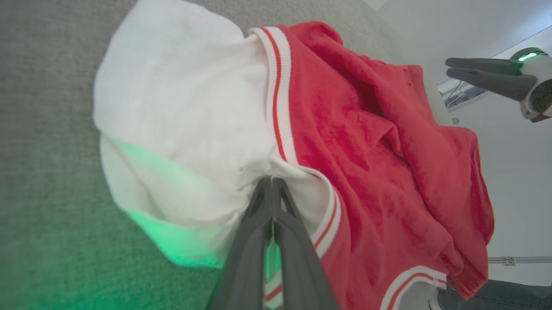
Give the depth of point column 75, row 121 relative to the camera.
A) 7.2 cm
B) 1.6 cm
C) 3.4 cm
A
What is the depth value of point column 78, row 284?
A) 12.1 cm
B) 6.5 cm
B
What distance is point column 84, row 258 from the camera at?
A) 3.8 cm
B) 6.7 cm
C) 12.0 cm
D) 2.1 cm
B
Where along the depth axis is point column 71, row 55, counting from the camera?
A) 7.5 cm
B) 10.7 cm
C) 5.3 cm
A
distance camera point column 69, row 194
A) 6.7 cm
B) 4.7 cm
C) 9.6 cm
A
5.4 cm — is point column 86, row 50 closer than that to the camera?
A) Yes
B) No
B
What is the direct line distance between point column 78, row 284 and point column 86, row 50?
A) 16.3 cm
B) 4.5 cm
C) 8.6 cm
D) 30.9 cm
C
